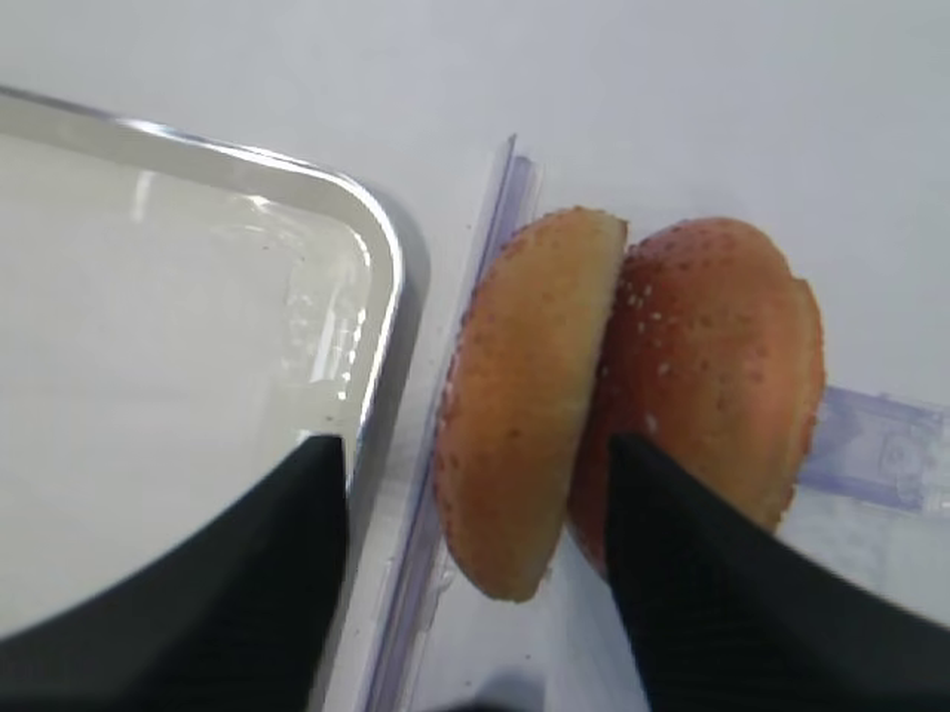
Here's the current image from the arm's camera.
The remaining forward travel before the fingers are even with the bun located at (515, 399) is 0.9 cm.
To bring the jaws onto the bun located at (515, 399) vertically in the wrist view, the gripper should travel 1.1 cm up.
The off-center distance of the bun located at (515, 399) from the gripper centerline is 0.7 cm to the right.
